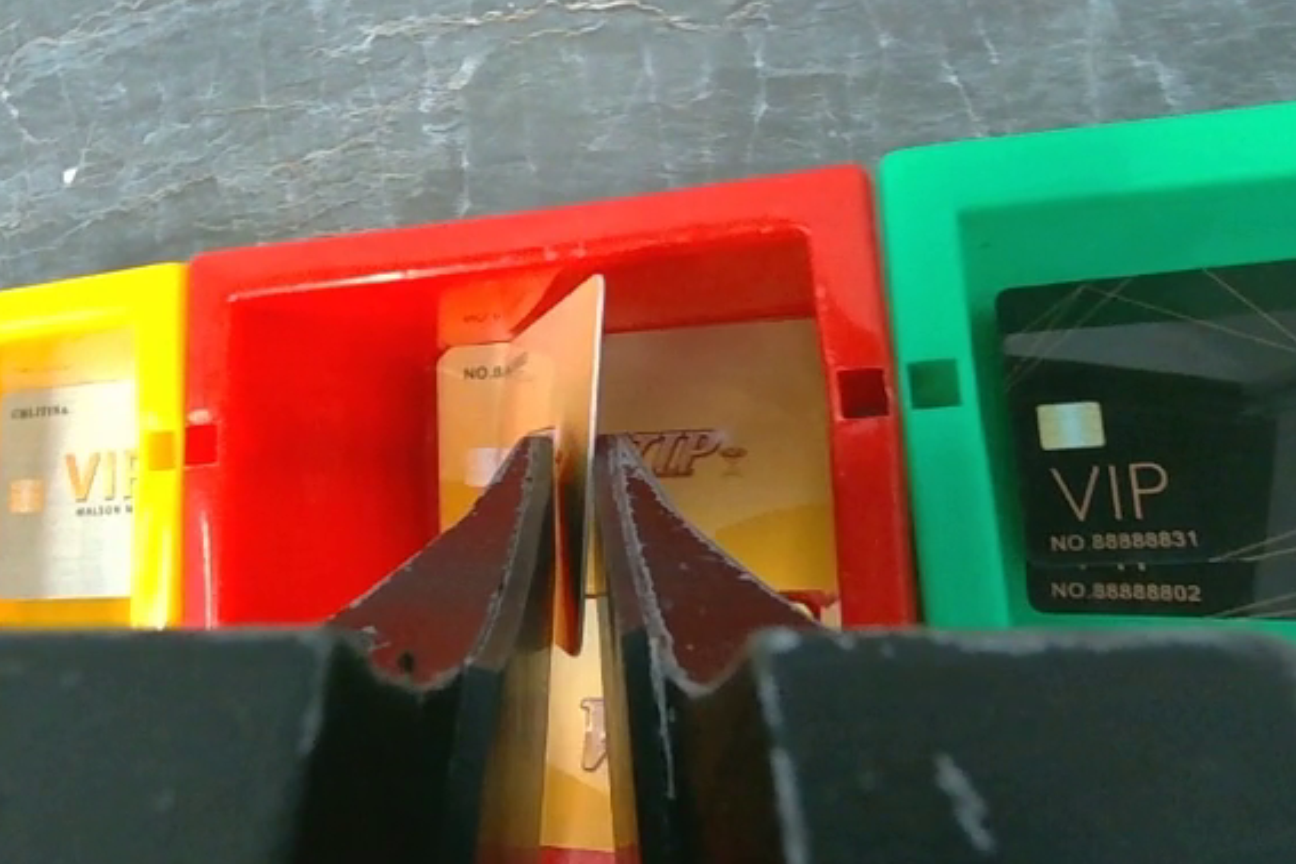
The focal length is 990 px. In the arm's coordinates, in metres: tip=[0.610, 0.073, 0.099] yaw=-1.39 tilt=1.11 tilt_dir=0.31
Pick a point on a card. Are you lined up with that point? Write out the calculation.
Card: at (1269, 408)
Spot straight below the gripper: (670, 488)
Error right in the image ≈ 0.116 m
Error up in the image ≈ 0.011 m
Image right, in the arm's axes = (cos(yaw), sin(yaw)) = (cos(-1.39), sin(-1.39)) = (0.180, -0.984)
Image up, in the arm's axes = (-sin(yaw), cos(yaw)) = (0.984, 0.180)
Move = error right * image right + error up * image up = 0.116 * (0.180, -0.984) + 0.011 * (0.984, 0.180) = (0.032, -0.112) m
Target = tip + move = (0.610, 0.073) + (0.032, -0.112) = (0.642, -0.039) m
Length of the move = sqrt(0.032^2 + (-0.112)^2) = 0.116 m
Lined up (within 0.02 m)? 0.116 >= 0.02, so no
